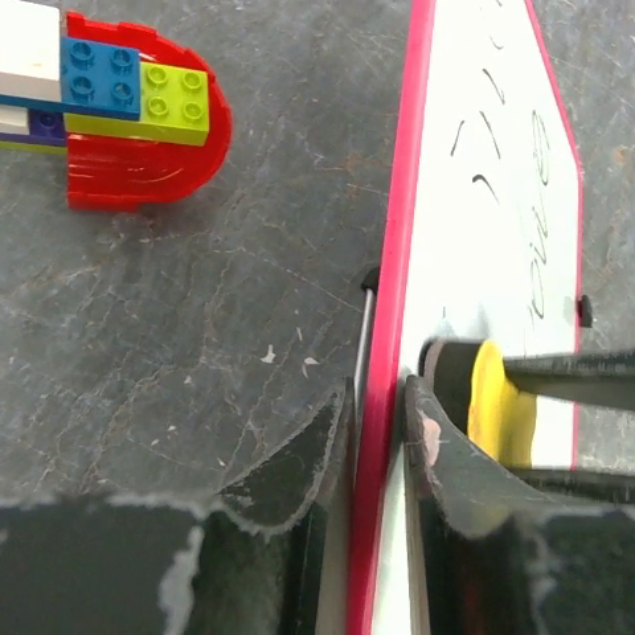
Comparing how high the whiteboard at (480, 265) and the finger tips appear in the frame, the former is higher.
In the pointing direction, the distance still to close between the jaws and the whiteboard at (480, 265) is 6.2 cm.
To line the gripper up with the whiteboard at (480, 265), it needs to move 3.6 cm to the right.
